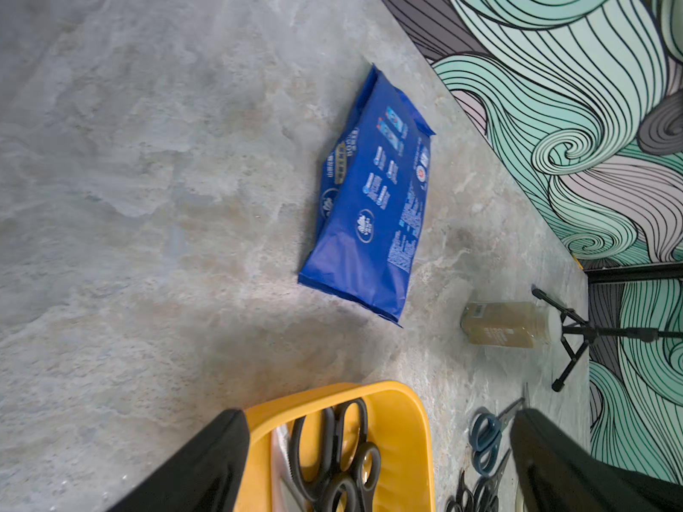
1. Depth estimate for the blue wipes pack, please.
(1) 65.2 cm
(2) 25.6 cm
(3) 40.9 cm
(2)
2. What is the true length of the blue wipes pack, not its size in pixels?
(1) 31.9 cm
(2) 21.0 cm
(2)
